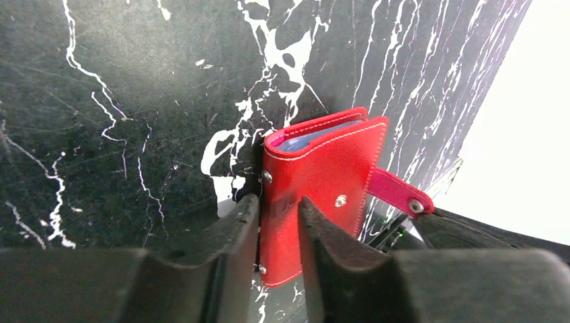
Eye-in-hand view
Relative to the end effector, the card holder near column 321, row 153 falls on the right.
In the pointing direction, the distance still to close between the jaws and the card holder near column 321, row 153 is 12 mm.
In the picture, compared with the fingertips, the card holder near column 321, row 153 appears higher.
